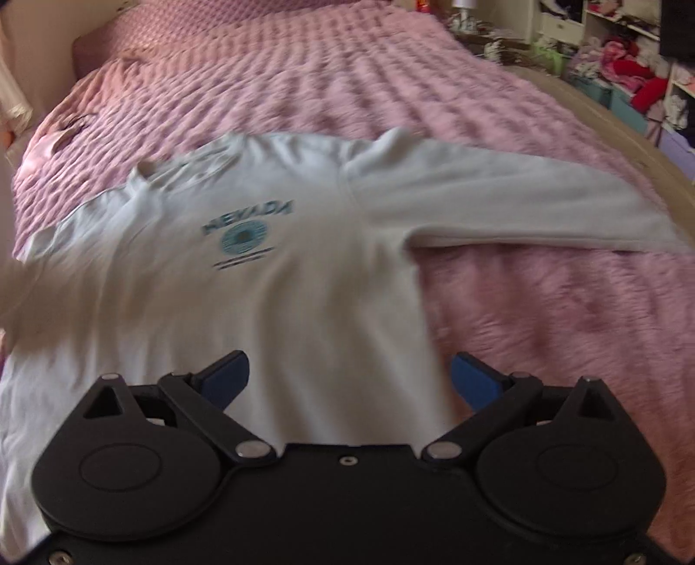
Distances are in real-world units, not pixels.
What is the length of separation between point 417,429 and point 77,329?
0.30m

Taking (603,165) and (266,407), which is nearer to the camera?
(266,407)

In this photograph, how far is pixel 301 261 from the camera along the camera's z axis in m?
0.25

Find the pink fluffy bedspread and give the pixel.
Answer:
(543, 312)

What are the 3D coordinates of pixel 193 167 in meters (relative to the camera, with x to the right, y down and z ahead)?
(-0.203, -0.148, 0.373)

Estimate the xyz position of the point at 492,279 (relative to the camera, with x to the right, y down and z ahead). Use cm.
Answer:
(10.4, -0.1, 21.7)

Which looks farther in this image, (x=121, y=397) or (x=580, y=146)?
(x=580, y=146)

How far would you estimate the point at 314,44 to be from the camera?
98.2cm

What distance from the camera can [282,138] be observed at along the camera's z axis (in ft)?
1.27

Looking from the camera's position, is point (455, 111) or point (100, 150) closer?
point (455, 111)

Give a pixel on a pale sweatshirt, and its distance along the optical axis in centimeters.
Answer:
[269,278], 24.2 centimeters

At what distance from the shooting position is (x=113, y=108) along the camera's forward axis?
85.1 centimetres

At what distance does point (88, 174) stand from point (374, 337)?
2.181 feet

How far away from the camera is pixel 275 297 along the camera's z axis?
230 mm

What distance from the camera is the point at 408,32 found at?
987 millimetres

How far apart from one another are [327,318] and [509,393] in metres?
0.15

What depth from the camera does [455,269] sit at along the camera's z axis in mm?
229

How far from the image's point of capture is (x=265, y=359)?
0.644 feet

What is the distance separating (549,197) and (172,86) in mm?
1161
